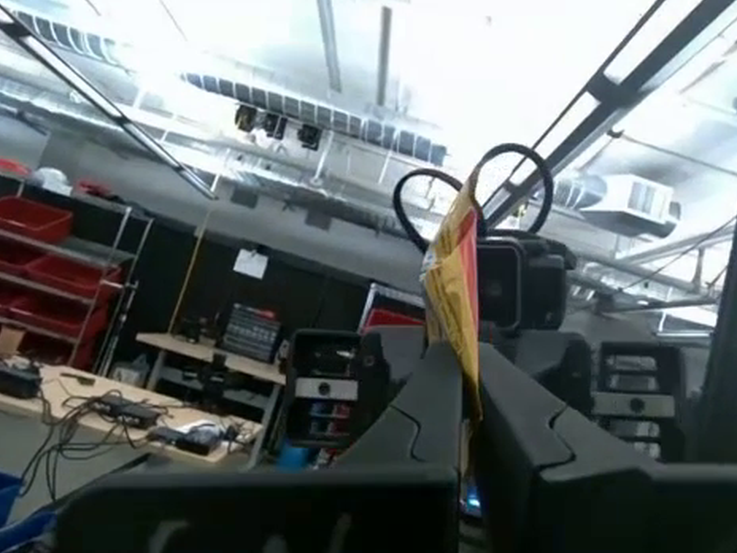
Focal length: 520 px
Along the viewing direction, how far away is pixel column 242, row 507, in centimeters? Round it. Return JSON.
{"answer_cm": 4}
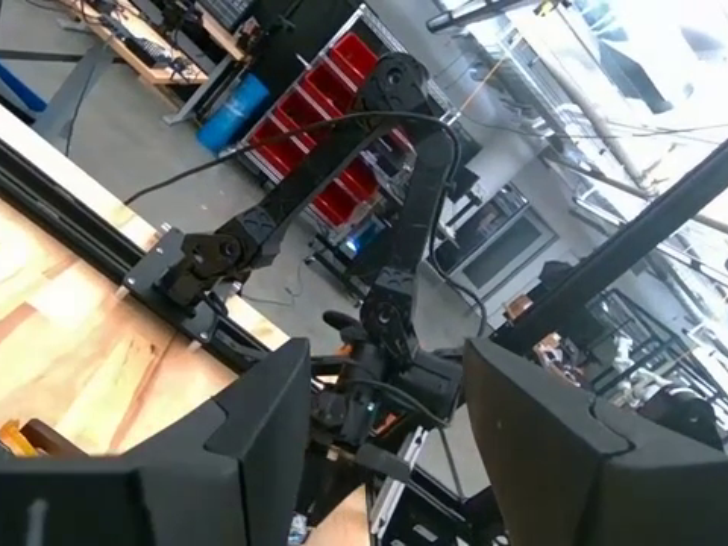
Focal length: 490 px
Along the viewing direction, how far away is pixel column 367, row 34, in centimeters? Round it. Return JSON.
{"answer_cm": 404}
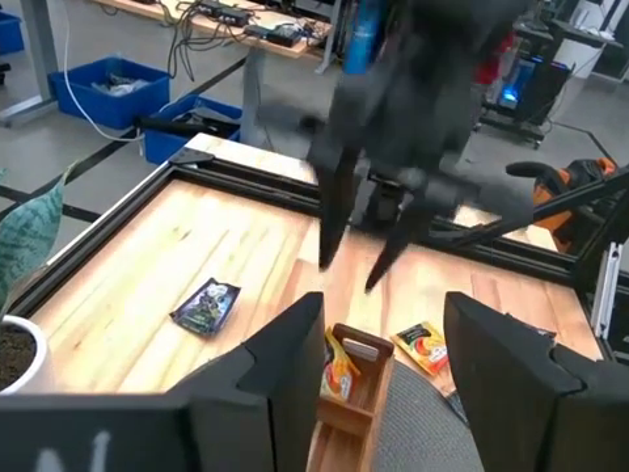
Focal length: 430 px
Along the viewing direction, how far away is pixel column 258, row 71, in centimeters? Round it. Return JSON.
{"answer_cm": 210}
